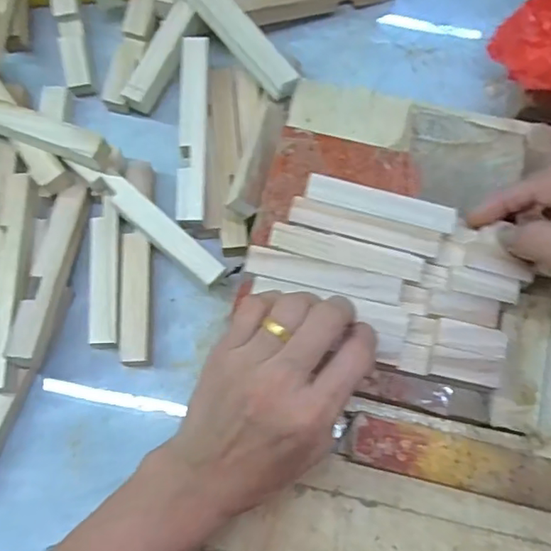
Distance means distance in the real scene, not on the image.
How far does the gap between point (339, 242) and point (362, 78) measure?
19.0cm

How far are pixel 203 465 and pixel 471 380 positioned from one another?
6.24 inches

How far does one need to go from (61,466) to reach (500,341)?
29.4 cm

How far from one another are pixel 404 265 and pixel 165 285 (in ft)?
0.582

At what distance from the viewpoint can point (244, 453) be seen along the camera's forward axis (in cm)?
27.5

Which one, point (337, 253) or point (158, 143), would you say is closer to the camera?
point (337, 253)

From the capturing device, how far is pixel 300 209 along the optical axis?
1.150 ft

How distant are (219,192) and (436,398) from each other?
0.209 m

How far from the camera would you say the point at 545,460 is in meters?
0.325

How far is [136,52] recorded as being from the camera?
0.453m

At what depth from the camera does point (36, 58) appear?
470 mm

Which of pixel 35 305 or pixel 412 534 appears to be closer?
pixel 412 534

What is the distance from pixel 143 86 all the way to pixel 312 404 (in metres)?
0.289

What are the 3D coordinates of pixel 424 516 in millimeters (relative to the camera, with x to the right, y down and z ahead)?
(88, 143, 328)

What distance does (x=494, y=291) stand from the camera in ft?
1.098

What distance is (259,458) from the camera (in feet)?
0.902

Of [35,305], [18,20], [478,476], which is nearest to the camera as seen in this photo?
[478,476]

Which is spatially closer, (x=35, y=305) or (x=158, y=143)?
(x=35, y=305)

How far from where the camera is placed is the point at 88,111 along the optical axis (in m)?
0.449

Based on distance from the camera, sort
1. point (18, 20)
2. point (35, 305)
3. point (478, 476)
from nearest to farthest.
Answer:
point (478, 476)
point (35, 305)
point (18, 20)

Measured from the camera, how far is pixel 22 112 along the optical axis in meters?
0.404

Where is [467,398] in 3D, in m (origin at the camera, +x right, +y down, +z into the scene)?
(0.114, 0.073, 0.331)

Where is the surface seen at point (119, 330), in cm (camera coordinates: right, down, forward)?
(-10.7, 3.8, 38.5)
